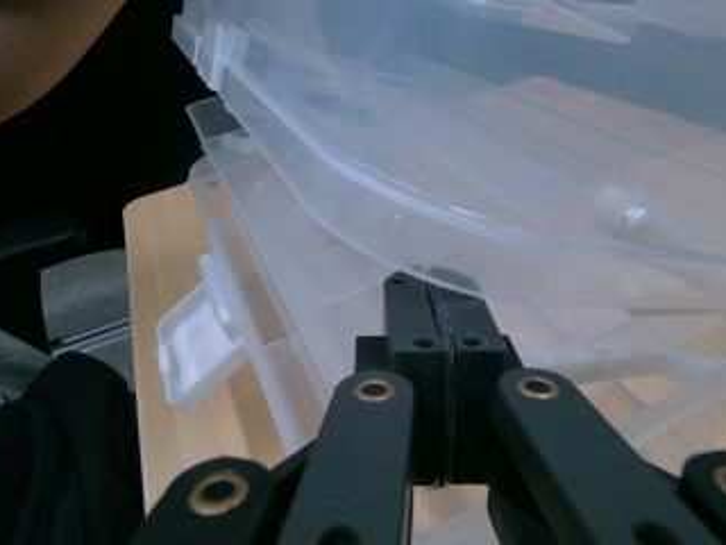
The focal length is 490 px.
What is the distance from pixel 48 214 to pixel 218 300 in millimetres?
380

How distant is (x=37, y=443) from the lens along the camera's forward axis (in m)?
0.31

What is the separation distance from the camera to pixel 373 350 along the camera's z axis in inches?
3.65

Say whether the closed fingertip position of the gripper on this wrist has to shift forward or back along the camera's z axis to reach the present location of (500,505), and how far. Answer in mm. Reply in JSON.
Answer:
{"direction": "back", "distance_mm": 38}

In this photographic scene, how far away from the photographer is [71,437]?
32.9 cm

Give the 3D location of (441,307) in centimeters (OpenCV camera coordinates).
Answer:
(1.6, 0.7, 9.7)

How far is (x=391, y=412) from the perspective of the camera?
0.07m

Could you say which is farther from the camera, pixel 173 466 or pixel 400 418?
pixel 173 466

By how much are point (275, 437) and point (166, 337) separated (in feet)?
0.27

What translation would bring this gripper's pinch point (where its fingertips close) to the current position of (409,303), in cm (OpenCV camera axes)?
(-0.5, -0.3, -1.4)

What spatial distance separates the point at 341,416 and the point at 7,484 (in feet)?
0.95

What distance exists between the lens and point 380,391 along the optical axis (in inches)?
2.90

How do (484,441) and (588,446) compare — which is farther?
(484,441)

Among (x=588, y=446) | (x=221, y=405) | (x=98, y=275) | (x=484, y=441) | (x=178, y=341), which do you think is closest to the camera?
(x=588, y=446)

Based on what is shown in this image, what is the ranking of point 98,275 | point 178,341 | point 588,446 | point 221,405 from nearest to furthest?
point 588,446
point 178,341
point 221,405
point 98,275

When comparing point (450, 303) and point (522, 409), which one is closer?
point (522, 409)

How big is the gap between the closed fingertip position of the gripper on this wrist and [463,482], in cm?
3.9

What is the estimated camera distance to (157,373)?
0.34m

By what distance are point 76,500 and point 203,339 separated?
0.404 ft

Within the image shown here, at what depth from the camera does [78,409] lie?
1.170ft

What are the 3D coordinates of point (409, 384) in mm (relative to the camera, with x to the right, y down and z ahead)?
(7, 17, 73)

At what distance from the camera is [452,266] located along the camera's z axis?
0.348 ft

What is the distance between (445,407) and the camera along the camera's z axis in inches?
3.27

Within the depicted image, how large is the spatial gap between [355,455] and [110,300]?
1914 millimetres

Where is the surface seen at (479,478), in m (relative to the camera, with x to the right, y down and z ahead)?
(0.020, 0.036, 0.084)

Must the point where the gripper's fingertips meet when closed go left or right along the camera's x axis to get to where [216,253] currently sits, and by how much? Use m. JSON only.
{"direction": "left", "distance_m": 0.092}

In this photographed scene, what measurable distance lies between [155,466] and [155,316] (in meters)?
0.14
